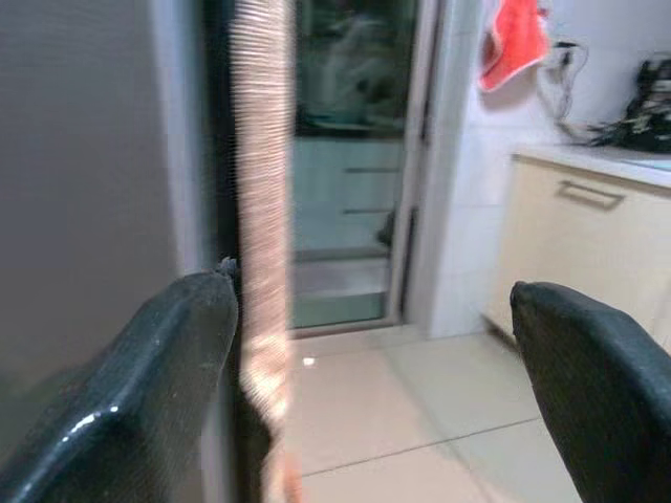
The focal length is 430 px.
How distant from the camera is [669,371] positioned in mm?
62

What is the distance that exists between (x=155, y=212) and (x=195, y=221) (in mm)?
16

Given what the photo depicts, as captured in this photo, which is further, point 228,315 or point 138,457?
point 228,315

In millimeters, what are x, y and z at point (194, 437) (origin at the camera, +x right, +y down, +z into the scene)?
(-26, 35, 79)

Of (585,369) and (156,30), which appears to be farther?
(156,30)

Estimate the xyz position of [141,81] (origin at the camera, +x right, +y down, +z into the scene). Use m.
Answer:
(-0.070, -0.062, 0.152)

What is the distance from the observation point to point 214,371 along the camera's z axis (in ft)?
0.287

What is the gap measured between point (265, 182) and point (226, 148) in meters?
0.020

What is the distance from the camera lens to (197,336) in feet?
0.255

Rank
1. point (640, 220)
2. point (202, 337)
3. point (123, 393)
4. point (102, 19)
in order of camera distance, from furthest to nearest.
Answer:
point (640, 220)
point (102, 19)
point (202, 337)
point (123, 393)

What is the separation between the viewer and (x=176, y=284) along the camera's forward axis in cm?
8.5

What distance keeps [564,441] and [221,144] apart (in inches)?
5.76

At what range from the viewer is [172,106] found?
15.9 cm

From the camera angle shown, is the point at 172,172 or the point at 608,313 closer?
the point at 608,313

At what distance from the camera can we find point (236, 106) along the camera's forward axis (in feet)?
0.524

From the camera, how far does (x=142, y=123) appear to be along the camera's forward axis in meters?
0.157

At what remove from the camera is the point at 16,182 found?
15.0cm

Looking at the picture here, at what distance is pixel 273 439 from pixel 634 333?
176mm

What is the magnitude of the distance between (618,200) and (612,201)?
1.5 cm

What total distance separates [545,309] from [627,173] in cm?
119.3

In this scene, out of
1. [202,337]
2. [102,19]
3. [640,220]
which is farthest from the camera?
[640,220]

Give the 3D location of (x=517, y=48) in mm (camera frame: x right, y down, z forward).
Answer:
(497, -555, 1145)

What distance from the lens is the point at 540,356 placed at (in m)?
0.086
